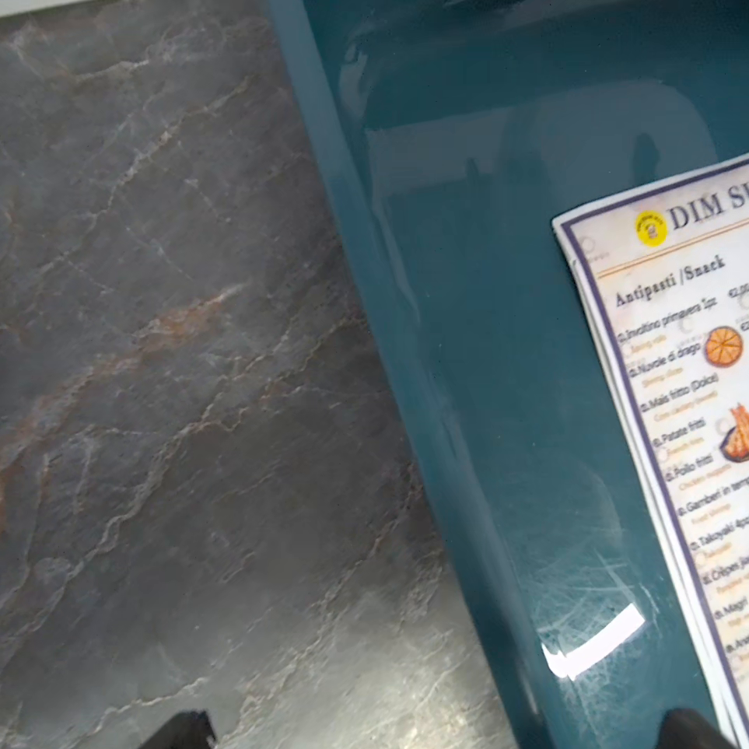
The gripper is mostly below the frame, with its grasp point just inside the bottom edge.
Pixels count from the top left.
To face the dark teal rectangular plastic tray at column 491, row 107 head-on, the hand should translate 2.4 cm to the right and 10.4 cm up.
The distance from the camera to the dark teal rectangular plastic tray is 18.4 cm.
